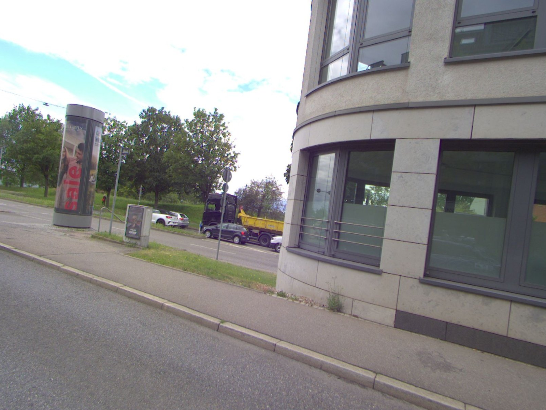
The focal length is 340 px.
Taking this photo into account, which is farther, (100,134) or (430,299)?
(100,134)

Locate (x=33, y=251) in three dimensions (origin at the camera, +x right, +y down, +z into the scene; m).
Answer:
(-5.24, 0.98, 7.10)

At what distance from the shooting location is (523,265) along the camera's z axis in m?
4.65

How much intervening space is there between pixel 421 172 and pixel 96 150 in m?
13.1

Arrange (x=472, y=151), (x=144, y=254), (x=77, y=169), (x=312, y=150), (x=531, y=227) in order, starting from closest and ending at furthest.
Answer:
(x=531, y=227) < (x=472, y=151) < (x=312, y=150) < (x=144, y=254) < (x=77, y=169)

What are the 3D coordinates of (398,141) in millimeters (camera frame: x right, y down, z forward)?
(1919, -929, 5325)

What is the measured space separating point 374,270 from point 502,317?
1.68 meters

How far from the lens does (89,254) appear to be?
7588 millimetres

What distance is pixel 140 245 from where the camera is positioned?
9.61m

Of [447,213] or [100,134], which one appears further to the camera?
[100,134]

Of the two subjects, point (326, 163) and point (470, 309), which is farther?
point (326, 163)

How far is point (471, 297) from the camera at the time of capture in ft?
15.4

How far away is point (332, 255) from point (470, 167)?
3954mm

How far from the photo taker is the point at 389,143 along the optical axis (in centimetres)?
561

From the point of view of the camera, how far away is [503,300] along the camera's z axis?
14.9 feet

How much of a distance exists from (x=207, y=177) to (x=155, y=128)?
11.5 metres

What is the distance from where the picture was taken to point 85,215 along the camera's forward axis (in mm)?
13603

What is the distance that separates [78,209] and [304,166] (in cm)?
1066

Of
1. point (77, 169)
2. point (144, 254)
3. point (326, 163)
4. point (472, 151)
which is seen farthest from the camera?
point (77, 169)

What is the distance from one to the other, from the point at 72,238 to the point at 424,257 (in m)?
9.84

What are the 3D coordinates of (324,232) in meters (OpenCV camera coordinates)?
(0.97, 0.50, 6.40)

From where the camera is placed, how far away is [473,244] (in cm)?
496

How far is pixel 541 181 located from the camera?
4620 mm
